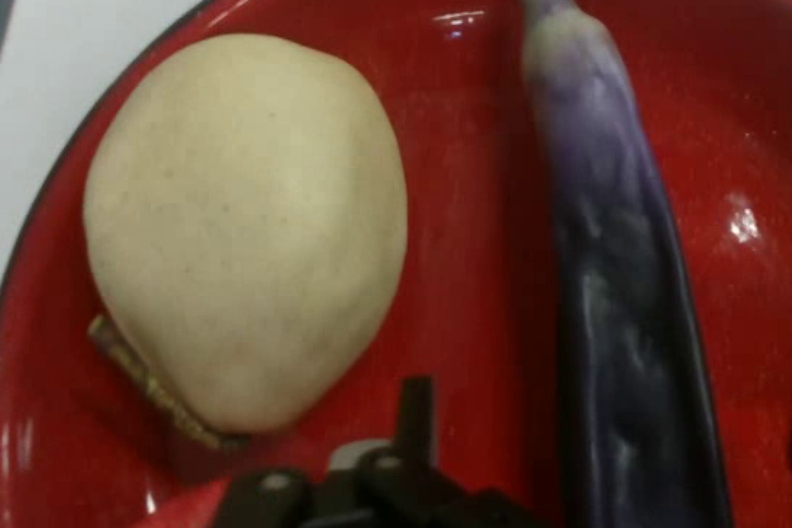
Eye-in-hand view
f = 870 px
I'm curious how wide the pale potato is.
A) 0.019 m
B) 0.040 m
C) 0.009 m
D) 0.081 m
Answer: D) 0.081 m
I want to know how far the pale potato is from the camera.
A) 0.591 m
B) 0.189 m
C) 0.335 m
D) 0.107 m
Answer: B) 0.189 m
How far is it from the pale potato at column 247, row 190 over to the red plate at column 785, row 115?
A) 0.354 m
B) 0.137 m
C) 0.220 m
D) 0.568 m
Answer: B) 0.137 m
